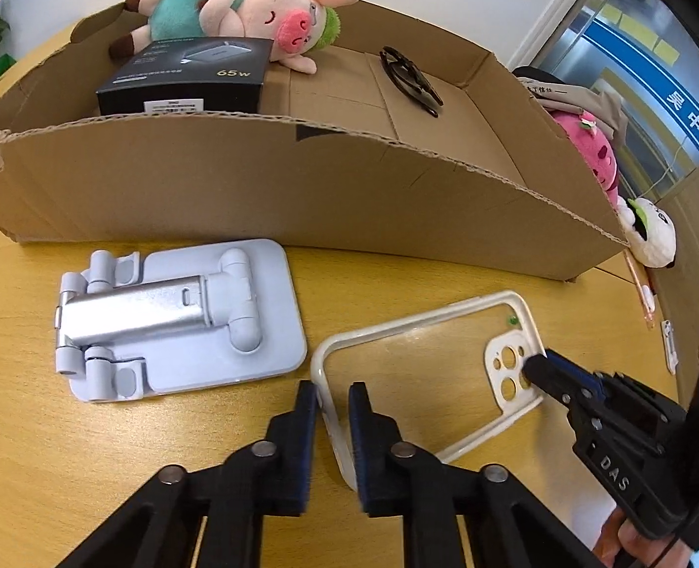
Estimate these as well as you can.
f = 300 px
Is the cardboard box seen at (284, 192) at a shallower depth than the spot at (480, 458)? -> yes
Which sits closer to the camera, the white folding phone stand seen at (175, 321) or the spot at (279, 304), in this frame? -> The closer one is the white folding phone stand seen at (175, 321).
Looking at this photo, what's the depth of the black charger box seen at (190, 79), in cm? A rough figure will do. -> 12 cm from the camera.
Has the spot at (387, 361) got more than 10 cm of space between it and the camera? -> yes
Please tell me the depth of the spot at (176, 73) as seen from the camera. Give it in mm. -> Depth: 119 mm.
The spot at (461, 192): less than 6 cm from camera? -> no
